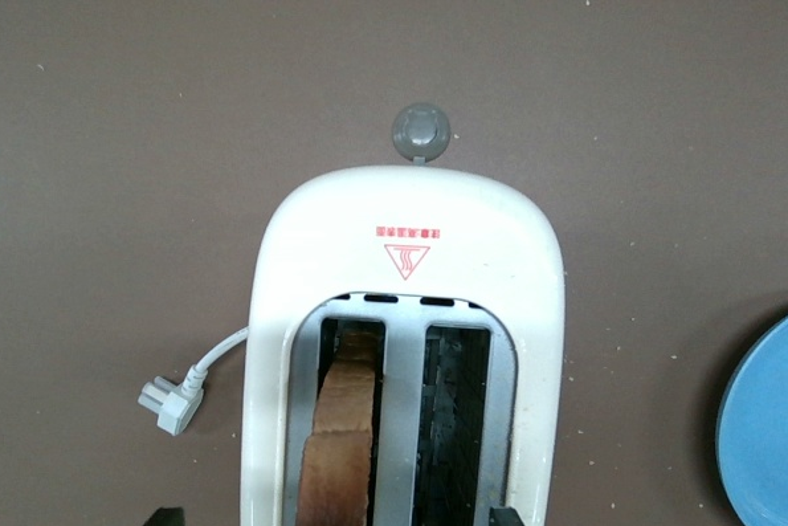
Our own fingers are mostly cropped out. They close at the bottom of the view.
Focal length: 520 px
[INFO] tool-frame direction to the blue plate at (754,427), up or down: Down.
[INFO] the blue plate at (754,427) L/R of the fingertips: Right.
